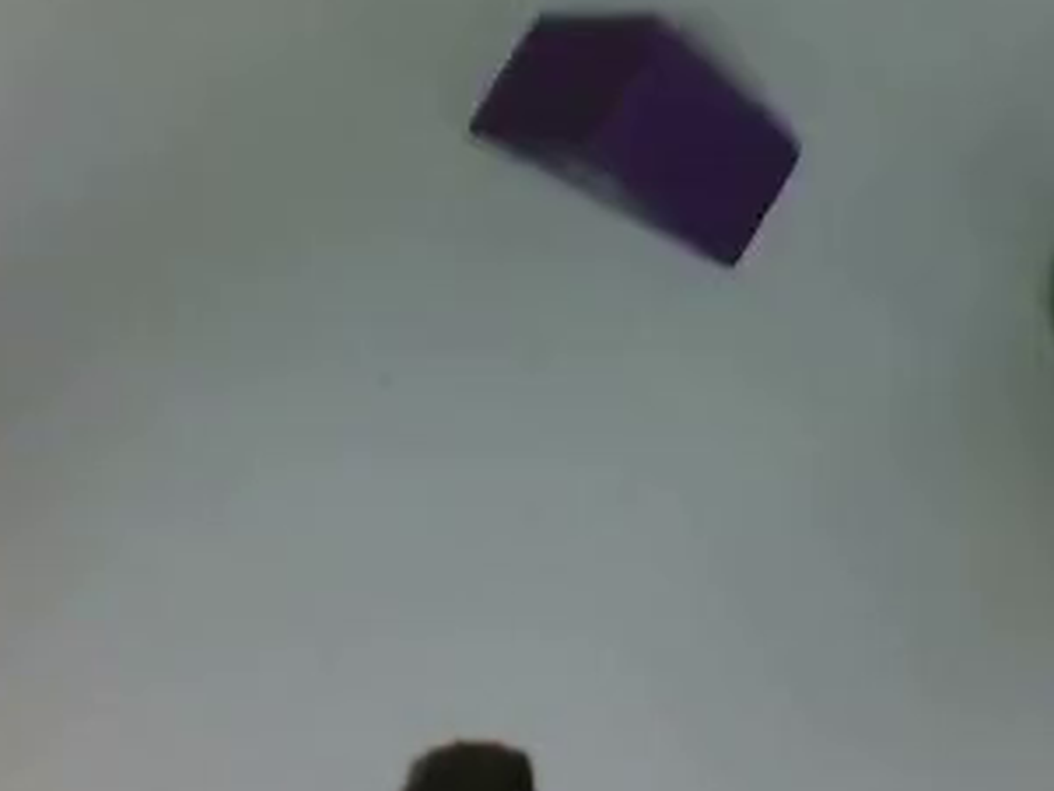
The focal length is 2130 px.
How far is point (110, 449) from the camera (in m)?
0.385
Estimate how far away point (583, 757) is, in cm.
36.6
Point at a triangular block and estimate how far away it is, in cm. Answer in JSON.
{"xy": [632, 134], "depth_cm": 37.3}
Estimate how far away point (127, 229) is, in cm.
39.8
